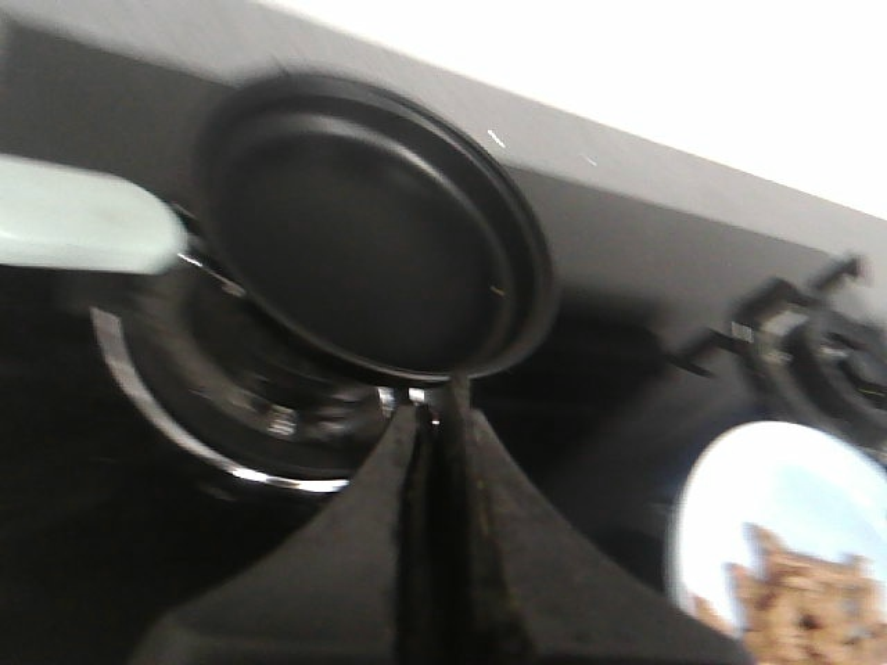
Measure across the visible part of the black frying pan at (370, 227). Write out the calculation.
True size ≈ 16.1 cm
Edge pixels: (210, 122), (538, 340)
Size in pixels = √((538 - 210)² + (340 - 122)²) = 394 px
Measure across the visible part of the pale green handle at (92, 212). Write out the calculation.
True size ≈ 3.0 cm
Edge pixels: (88, 269), (95, 172)
Size in pixels = √((95 - 88)² + (269 - 172)²) = 97 px
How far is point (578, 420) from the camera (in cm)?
39.0
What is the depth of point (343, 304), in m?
0.282
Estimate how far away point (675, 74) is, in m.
0.608
